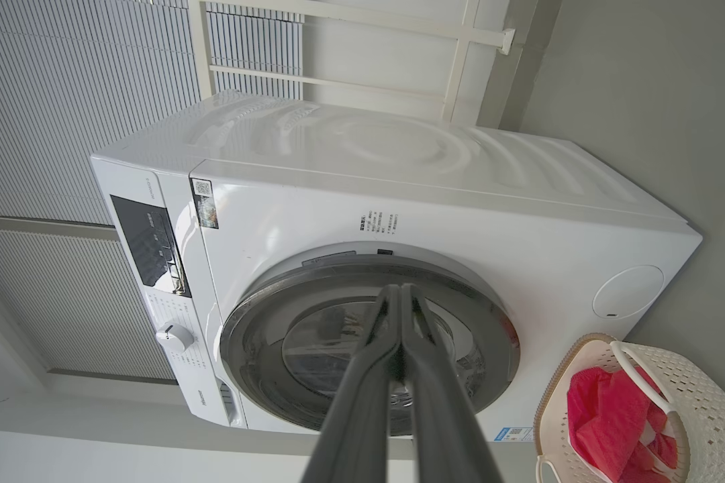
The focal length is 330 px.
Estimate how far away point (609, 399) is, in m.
0.45
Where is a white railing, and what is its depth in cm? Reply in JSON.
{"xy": [463, 32], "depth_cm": 105.8}
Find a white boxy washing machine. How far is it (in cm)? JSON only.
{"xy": [291, 203], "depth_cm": 41.9}
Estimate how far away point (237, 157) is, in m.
0.46
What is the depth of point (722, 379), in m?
0.41
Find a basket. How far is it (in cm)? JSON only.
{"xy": [714, 431], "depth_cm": 33.9}
